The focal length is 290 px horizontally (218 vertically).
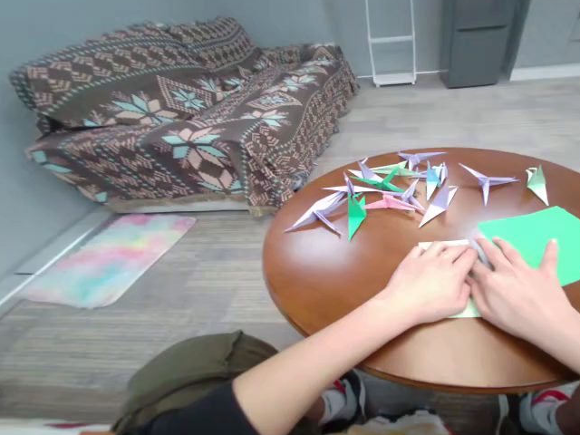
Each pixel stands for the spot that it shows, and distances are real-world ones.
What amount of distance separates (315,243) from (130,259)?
52.47 inches

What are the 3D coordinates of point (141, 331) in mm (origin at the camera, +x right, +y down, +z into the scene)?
(-498, 544, 1225)

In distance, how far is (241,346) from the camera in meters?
0.40

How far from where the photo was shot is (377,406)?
2.198ft

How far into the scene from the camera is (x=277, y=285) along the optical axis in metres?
0.41

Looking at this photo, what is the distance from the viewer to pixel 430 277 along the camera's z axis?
0.28 metres

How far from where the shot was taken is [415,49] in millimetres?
2982

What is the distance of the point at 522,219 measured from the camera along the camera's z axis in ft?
1.19

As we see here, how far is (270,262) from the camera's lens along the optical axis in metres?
0.47

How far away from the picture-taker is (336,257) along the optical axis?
0.43 metres

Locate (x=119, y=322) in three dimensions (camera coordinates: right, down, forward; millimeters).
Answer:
(-596, 526, 1308)

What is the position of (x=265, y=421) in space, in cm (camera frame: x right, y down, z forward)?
(-1.9, 21.5, 23.5)

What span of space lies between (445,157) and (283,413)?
1.919 ft

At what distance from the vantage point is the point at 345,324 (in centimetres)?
27.7
